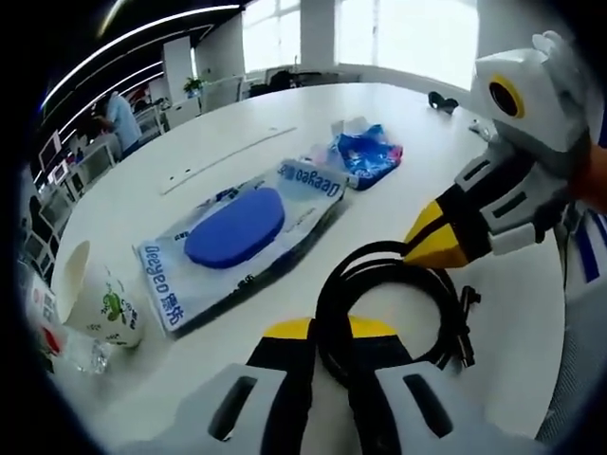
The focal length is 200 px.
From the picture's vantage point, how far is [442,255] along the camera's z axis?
0.363 feet

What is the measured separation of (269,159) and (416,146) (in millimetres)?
270

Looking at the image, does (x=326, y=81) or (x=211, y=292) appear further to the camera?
(x=326, y=81)

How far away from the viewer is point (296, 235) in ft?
0.534

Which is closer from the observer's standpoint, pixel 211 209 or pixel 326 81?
pixel 211 209

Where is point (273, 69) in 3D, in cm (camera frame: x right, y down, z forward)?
(-65.8, -219.3, 196.0)

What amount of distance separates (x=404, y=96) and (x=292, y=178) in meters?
1.041

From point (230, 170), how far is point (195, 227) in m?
0.128

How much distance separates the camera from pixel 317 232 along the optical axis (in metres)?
0.183

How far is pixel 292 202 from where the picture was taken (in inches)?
7.87

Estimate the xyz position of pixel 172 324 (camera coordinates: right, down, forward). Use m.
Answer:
(-0.113, 0.068, 0.108)

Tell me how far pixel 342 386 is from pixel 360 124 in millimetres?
324

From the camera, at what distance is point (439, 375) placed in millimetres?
47

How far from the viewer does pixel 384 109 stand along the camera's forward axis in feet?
1.741

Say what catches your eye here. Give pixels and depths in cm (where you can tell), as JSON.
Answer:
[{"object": "coiled black cable", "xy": [397, 303]}, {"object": "white table", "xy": [190, 142], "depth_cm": 38.7}, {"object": "thin white strip", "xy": [227, 156], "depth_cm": 30.1}, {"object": "blue disc", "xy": [235, 227], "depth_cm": 17.1}, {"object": "paper cup", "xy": [95, 295]}]

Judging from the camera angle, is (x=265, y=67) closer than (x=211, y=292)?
No

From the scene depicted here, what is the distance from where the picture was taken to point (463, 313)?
11.9cm

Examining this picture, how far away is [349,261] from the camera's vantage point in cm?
14.9
